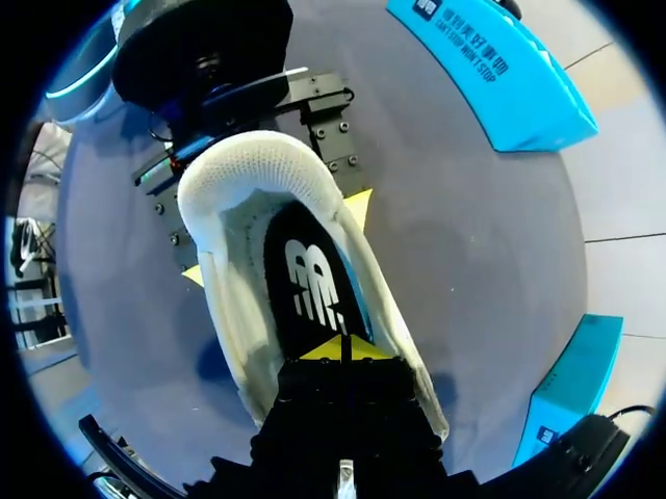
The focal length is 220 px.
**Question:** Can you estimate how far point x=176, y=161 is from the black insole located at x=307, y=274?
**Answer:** That's roughly 0.100 m.

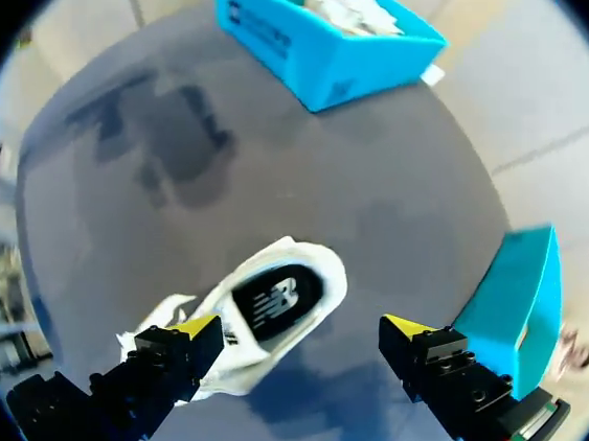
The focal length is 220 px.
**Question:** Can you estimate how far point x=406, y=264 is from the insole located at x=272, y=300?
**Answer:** That's roughly 0.194 m.

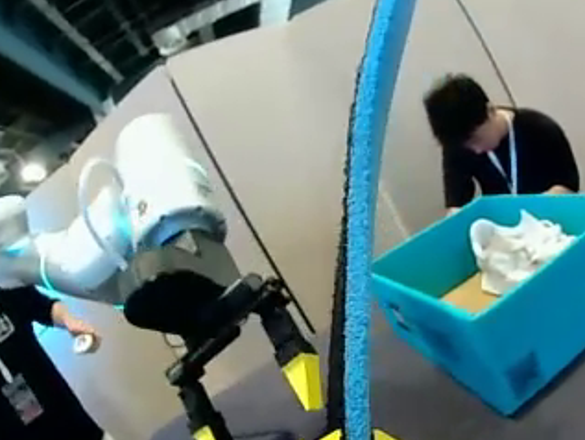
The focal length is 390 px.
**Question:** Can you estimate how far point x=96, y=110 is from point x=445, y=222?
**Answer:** That's roughly 6.175 m.

